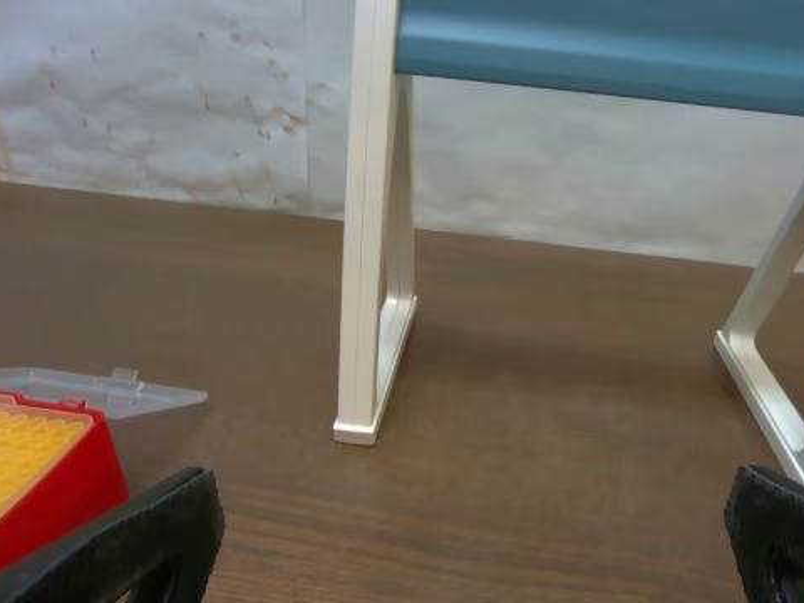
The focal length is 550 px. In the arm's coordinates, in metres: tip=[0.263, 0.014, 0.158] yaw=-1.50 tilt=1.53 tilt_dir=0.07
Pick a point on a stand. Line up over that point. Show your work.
Stand: at (362, 285)
Where the gripper would land: below the image
Gap right in the image ≈ -0.061 m
Gap up in the image ≈ 0.200 m
Image right, in the arm's axes = (cos(yaw), sin(yaw)) = (cos(-1.50), sin(-1.50)) = (0.071, -0.997)
Image up, in the arm's axes = (-sin(yaw), cos(yaw)) = (0.997, 0.071)
Move = gap right × image right + gap up × image up = -0.061 × (0.071, -0.997) + 0.200 × (0.997, 0.071) = (0.195, 0.075) m
Goal = tip + move = (0.263, 0.014) + (0.195, 0.075) = (0.458, 0.089) m
Length of the move = √(0.195² + 0.075²) = 0.209 m
Already lined up (within 0.02 m)? 0.209 ≥ 0.02, so no
